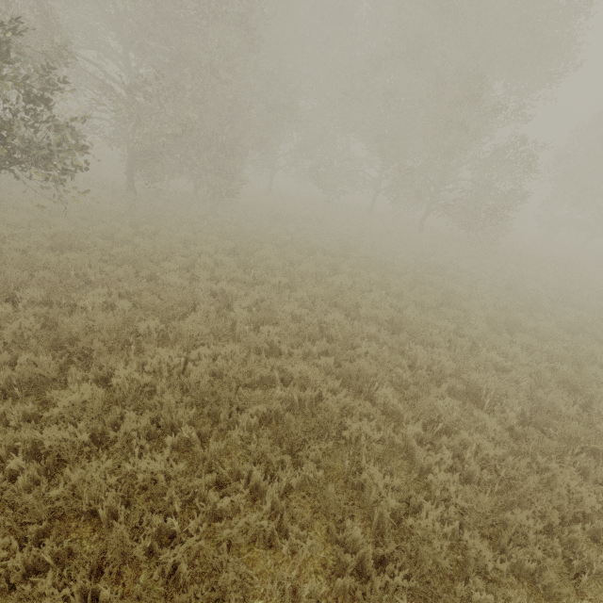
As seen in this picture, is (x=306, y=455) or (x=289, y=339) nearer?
(x=306, y=455)

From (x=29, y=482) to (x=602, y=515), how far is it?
7444 millimetres

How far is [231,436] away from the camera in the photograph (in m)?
4.31

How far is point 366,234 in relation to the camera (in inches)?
748

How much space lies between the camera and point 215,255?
1035 centimetres

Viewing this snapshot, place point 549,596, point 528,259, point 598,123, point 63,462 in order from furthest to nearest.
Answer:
point 598,123, point 528,259, point 63,462, point 549,596

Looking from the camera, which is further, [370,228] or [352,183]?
[352,183]

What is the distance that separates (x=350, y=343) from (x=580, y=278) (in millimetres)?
15756

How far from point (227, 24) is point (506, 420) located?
17.2m

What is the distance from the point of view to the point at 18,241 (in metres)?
9.37

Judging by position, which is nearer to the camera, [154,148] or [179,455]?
[179,455]

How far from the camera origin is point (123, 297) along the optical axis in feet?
25.4

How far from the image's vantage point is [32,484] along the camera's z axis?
11.1 feet

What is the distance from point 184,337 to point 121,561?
3.66m

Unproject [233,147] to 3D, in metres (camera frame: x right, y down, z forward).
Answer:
(-4.07, -9.17, 17.95)

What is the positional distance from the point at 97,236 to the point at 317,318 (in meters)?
8.96

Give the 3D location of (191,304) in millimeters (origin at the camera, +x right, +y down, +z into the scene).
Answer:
(-2645, 79, 7266)

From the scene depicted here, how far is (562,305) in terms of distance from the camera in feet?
39.2

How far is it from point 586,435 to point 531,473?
171 centimetres

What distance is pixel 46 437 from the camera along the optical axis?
359cm

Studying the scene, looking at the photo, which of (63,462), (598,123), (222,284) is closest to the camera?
(63,462)

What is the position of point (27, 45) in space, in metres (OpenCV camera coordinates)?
(-8.28, -7.74, 9.12)

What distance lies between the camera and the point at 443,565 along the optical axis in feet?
9.52
